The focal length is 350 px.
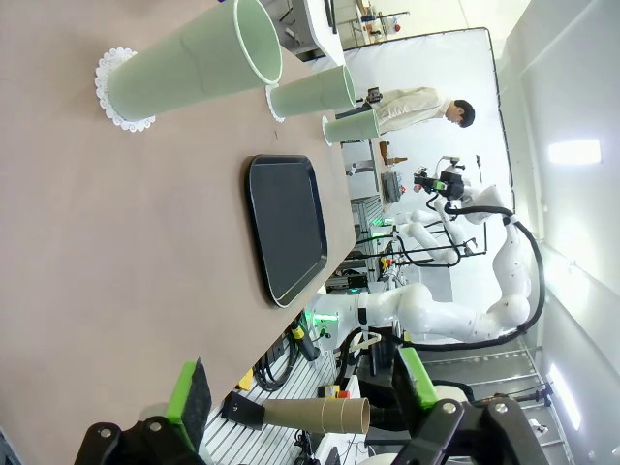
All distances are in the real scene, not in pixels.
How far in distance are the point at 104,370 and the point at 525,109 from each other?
16.654 feet

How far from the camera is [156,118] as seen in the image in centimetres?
35.9

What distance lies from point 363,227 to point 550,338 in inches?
139.73

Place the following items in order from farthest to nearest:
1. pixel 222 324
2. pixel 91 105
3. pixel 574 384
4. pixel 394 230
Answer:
pixel 574 384 > pixel 394 230 > pixel 222 324 > pixel 91 105

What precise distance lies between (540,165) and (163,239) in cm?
480.7

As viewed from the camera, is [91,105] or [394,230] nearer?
[91,105]

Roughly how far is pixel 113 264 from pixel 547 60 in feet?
14.569

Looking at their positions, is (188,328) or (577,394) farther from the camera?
(577,394)

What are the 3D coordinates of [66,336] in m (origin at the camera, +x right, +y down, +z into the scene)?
(-0.184, 0.074, 0.223)

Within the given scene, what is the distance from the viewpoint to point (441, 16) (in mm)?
3498

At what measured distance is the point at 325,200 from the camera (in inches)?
41.43

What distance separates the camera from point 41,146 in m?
0.215

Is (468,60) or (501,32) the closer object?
(468,60)

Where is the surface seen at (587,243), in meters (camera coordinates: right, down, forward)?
(3.023, 0.032, 2.887)

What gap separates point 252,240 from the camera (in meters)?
0.562

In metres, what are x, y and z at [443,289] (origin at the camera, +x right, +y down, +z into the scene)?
(1.413, 0.492, 3.356)

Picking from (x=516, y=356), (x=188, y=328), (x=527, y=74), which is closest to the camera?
(x=188, y=328)

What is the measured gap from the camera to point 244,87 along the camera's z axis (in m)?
0.274

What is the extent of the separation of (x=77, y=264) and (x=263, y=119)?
50.3cm

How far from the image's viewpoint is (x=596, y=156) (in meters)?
2.493

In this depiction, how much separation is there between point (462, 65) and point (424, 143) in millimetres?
955

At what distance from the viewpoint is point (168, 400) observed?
1.048 ft

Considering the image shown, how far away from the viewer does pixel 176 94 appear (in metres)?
0.280
